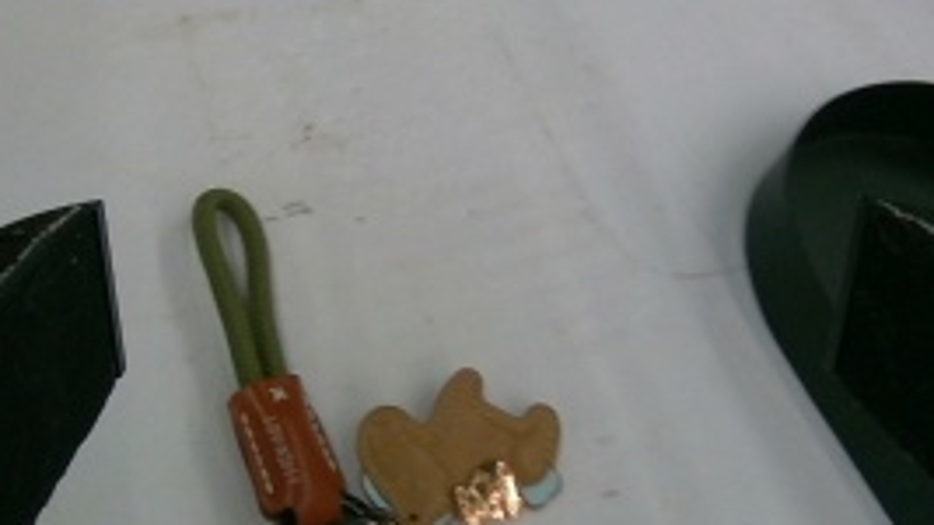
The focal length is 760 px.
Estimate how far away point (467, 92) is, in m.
0.29
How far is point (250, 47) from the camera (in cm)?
29.3
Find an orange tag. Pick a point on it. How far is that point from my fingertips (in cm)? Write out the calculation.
Where the fingertips would meet: pixel (450, 243), depth: about 11.2 cm
Orange tag: pixel (274, 421), depth: about 19.5 cm
Forward = object depth - fingertip depth = 19.5 - 11.2 = 8.3 cm
Right of the fingertips: about -3.9 cm
Down from the fingertips: about 5.1 cm
Distance = sqrt(forward^2 + right^2 + down^2) = sqrt(8.3^2 + (-3.9)^2 + 5.1^2) = 10.5 cm
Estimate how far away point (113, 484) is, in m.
0.20
